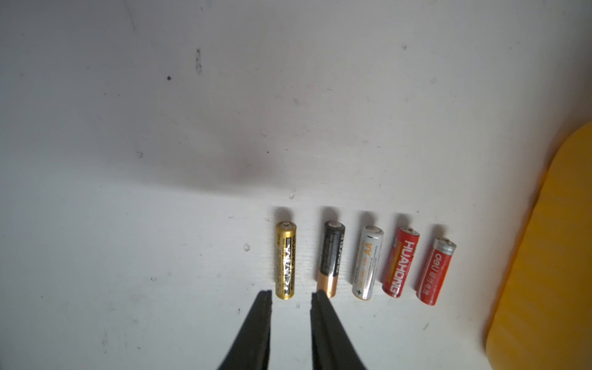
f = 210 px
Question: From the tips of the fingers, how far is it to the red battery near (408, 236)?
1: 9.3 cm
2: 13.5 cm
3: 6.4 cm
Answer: 1

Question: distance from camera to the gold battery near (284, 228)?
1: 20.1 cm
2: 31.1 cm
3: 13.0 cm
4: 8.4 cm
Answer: 3

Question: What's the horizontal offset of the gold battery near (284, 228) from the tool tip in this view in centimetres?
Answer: left by 0.6 cm

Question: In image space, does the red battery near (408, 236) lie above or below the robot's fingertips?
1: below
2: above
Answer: 2

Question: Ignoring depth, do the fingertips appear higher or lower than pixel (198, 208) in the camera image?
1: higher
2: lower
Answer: 2

